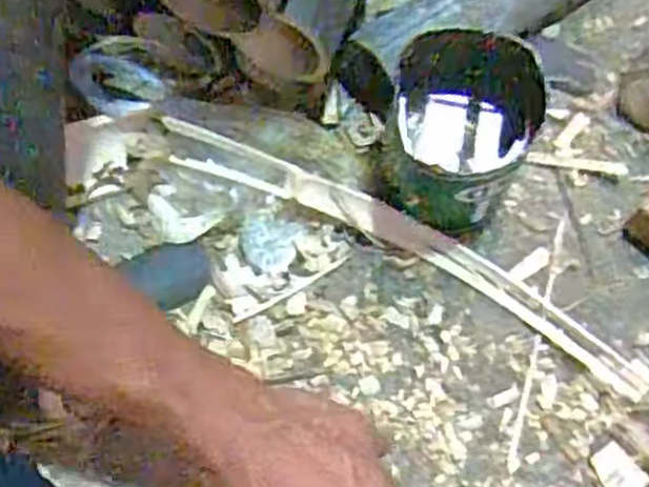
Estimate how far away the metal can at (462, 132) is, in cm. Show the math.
Edge pixels: (460, 28), (460, 235)
Real span ~ 14.1 cm
Span in the image = 235 - 28 = 207 px
Focal length ~ 790 px
Distance from the camera = focal length * real span / span in the image = 790 * 14.1 / 207 = 53.8 cm
